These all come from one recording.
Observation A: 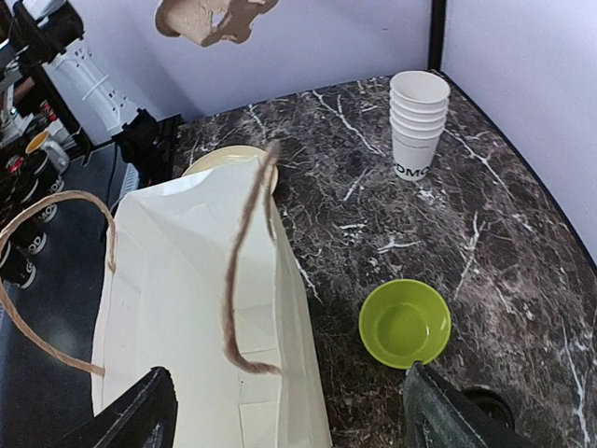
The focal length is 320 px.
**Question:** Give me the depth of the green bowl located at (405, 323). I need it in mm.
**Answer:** 386

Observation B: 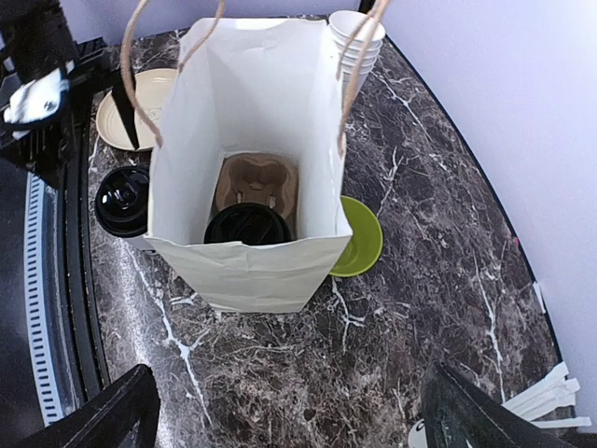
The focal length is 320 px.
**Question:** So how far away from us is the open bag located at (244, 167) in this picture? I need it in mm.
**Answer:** 447

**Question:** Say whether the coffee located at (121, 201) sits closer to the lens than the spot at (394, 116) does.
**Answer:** yes

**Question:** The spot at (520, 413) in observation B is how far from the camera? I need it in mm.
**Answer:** 222

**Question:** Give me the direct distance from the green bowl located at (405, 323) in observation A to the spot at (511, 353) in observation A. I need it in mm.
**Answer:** 165

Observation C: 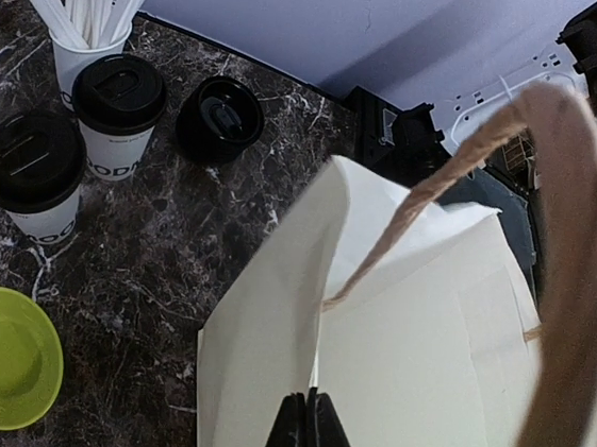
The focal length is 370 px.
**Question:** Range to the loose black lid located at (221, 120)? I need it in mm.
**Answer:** 389

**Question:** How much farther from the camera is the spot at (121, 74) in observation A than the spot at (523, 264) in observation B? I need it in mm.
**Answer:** 164

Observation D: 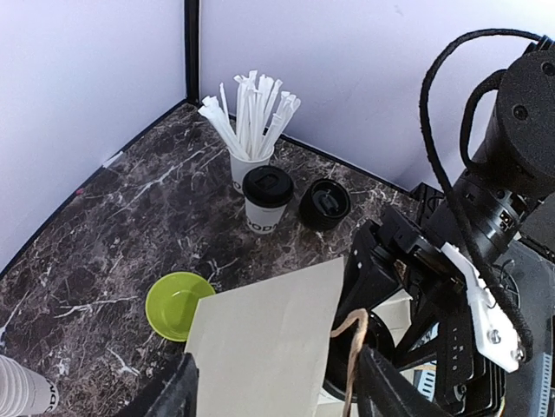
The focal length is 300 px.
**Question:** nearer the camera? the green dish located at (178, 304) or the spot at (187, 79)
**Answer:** green dish located at (178, 304)

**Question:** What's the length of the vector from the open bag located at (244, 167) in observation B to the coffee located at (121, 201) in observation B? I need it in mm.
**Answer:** 185

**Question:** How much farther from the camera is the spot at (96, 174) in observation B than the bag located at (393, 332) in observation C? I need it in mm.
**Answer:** 255

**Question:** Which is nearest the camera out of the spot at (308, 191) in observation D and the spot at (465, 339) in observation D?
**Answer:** spot at (465, 339) in observation D

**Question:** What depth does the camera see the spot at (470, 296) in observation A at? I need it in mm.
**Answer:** 399

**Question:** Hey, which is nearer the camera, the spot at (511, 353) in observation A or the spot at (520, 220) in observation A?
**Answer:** spot at (511, 353) in observation A

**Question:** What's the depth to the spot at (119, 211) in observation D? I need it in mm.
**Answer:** 566

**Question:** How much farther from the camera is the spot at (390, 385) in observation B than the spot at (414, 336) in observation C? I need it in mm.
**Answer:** 184

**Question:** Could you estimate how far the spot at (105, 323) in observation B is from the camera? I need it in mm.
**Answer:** 370

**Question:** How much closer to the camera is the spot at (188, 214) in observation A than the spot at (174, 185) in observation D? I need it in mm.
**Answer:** 370

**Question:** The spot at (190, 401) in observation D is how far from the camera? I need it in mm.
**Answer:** 81

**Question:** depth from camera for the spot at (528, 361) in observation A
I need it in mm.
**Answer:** 326

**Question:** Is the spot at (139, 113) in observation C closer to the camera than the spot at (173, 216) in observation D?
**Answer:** yes

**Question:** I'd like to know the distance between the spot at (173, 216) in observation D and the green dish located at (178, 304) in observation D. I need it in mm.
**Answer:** 190

